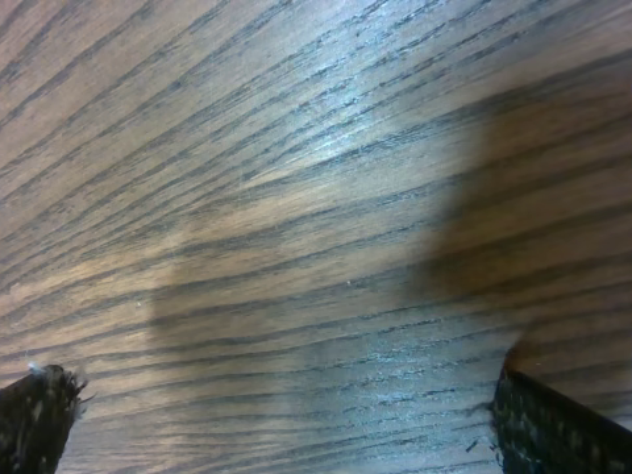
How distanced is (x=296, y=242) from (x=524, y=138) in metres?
0.052

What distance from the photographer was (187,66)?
96mm

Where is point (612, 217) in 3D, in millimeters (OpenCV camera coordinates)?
(55, -4, 83)

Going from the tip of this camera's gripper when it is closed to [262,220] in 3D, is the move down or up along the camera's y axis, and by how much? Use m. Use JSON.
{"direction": "up", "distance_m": 0.038}

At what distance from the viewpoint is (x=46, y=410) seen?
8.0 cm

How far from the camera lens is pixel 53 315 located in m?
0.132

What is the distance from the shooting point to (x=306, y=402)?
0.115m

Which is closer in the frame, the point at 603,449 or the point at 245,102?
the point at 603,449

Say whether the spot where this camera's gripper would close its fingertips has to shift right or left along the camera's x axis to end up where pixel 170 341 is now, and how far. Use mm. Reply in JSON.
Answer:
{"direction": "left", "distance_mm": 36}

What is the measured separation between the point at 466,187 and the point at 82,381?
13.2 centimetres

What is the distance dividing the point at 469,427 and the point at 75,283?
0.116m

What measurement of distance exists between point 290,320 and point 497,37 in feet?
0.248

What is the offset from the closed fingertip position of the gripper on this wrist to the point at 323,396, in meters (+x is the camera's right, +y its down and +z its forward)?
(0.008, 0.008, 0.018)

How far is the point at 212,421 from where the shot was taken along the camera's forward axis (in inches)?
4.98

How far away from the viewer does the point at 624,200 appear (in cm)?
8.2

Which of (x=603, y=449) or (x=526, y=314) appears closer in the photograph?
(x=603, y=449)

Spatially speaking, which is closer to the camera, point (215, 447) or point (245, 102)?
point (245, 102)

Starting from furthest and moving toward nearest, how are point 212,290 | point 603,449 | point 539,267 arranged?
point 212,290 → point 539,267 → point 603,449

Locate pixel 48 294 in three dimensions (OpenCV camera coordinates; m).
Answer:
(-0.085, 0.018, 0.130)

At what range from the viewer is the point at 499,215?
88mm

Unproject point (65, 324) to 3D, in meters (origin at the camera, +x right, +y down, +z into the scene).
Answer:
(-0.080, 0.028, 0.132)

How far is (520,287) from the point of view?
0.091 meters

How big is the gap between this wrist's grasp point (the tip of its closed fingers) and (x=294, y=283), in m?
0.025

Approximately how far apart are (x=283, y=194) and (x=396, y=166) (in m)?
0.026

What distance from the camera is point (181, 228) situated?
0.359 feet

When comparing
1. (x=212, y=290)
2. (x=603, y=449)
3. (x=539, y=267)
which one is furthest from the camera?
(x=212, y=290)

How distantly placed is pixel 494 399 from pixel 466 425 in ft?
0.033
